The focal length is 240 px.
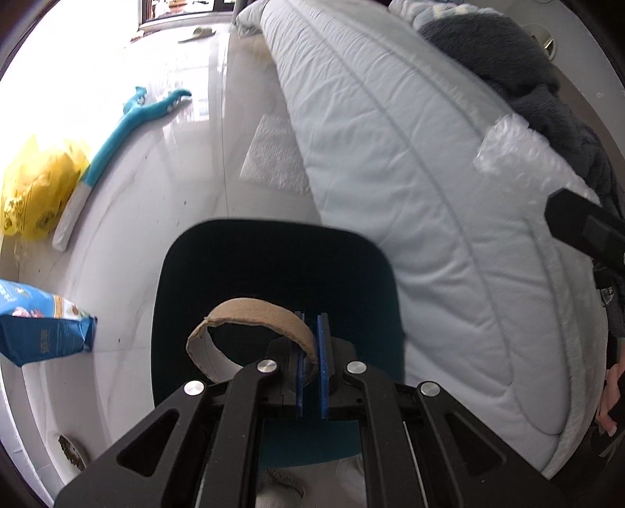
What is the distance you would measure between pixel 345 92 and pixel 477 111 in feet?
0.53

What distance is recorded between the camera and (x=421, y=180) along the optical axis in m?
0.18

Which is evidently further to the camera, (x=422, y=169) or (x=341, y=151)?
(x=341, y=151)

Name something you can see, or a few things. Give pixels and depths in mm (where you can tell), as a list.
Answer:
- dark bin [274, 266]: 220 mm
- torn cardboard tube [250, 332]
- pale floor [188, 156]: 532 mm
- bed [410, 176]: 187 mm

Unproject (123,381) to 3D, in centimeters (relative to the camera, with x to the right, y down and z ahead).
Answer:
(-37.5, 24.6, 32.4)

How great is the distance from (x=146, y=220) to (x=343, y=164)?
0.45 meters

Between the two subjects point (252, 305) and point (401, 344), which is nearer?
point (252, 305)

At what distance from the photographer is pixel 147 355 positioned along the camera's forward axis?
0.36 metres

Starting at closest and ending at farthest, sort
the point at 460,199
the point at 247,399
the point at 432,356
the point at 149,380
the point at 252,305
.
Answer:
the point at 247,399
the point at 252,305
the point at 460,199
the point at 432,356
the point at 149,380

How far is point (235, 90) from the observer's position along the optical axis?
676 mm

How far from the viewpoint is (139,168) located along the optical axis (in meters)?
0.48

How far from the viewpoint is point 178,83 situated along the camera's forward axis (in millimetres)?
631

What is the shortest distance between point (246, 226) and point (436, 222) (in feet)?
0.53

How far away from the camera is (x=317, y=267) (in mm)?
228

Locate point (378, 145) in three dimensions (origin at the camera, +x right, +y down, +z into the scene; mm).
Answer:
(66, -111, 210)

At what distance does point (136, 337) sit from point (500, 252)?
0.56m

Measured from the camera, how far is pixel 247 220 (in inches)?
8.23

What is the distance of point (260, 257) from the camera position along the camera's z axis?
216 millimetres
